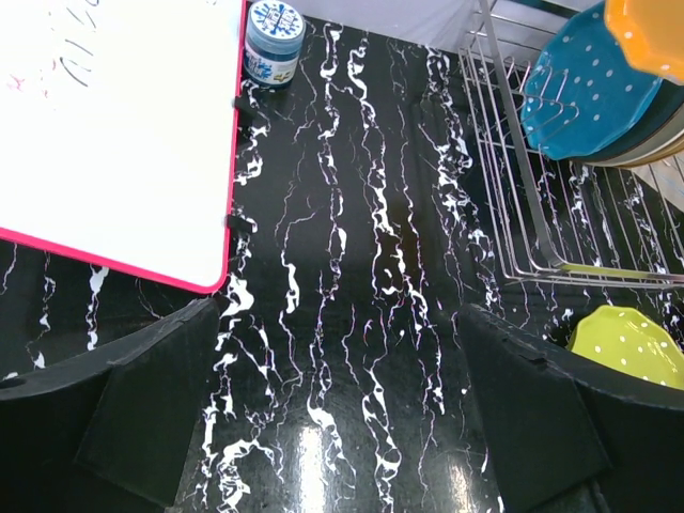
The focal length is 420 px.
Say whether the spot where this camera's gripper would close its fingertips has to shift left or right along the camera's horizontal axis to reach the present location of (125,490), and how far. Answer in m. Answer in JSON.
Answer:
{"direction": "left", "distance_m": 0.044}

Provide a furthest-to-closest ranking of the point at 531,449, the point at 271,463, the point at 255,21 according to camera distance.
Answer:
the point at 255,21 > the point at 271,463 > the point at 531,449

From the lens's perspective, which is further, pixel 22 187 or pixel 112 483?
pixel 22 187

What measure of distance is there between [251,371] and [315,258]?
134 millimetres

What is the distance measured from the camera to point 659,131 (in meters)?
0.477

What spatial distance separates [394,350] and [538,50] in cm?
52.7

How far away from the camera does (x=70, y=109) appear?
0.296m

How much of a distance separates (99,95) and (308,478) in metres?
0.360

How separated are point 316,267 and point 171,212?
0.156m

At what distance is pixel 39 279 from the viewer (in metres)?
0.358

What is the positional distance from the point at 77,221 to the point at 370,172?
32.4 cm

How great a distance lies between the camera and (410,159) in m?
0.539

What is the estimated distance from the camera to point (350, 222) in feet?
1.563

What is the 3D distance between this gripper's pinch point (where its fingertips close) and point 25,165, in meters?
0.245

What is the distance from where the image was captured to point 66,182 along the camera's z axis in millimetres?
283

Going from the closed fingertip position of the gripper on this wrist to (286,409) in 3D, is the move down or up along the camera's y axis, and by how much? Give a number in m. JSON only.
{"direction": "down", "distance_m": 0.118}

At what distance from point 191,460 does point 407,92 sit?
0.516 meters

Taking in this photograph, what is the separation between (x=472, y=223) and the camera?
531mm

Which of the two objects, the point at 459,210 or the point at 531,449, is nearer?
the point at 531,449

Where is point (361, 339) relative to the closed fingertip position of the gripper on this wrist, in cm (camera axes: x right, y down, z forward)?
(2.1, 6.2, 28.0)

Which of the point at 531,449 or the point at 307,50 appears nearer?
the point at 531,449

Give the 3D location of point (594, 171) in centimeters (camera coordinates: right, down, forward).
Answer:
(39.2, -13.9, 64.5)

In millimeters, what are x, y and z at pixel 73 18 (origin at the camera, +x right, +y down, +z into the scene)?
(-206, -184, 314)

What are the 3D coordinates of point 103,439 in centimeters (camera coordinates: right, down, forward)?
(-4.6, 3.4, 7.8)

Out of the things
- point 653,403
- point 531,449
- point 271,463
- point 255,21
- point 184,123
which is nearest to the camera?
point 653,403

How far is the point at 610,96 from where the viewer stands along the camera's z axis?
0.503 m

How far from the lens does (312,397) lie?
39.3 cm
